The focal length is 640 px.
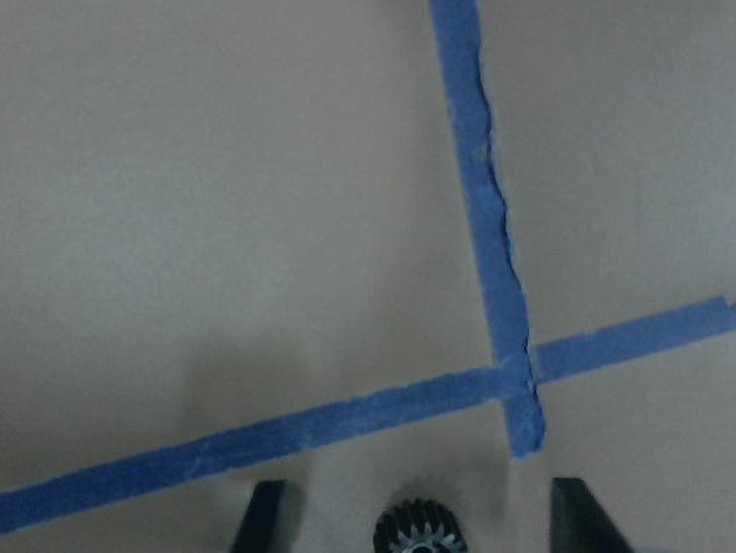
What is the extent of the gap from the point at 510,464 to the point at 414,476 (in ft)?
0.080

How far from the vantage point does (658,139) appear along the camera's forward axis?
0.480ft

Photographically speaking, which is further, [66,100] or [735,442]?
[735,442]

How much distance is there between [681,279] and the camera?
154 mm

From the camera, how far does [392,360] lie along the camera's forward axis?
0.149 meters

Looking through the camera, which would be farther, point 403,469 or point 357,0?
point 403,469

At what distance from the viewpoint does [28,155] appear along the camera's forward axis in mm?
130

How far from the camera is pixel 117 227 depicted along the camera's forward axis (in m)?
0.135

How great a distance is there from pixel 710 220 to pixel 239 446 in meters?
0.124

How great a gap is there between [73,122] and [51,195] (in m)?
0.016

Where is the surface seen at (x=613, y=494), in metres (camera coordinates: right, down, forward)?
(0.064, 0.057, 0.164)

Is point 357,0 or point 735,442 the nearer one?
point 357,0

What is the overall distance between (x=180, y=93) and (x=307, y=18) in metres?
0.030

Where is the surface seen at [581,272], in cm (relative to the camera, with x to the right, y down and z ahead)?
(5.1, -0.1, 15.1)

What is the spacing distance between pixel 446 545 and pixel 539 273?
6.8 cm

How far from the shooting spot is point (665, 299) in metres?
0.155

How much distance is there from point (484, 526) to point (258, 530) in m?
0.063

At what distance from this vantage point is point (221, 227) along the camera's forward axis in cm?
13.7

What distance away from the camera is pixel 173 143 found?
133 millimetres

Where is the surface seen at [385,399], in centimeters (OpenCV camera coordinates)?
(0.4, 2.9, 15.1)

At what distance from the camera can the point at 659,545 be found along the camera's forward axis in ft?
0.557
